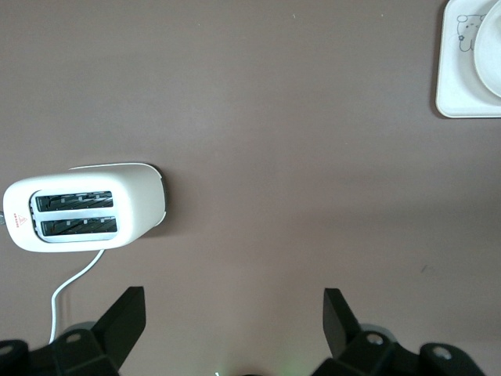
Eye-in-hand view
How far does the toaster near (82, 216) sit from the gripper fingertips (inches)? about 17.2 inches
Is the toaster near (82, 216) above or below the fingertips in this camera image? above
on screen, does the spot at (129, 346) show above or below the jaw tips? below
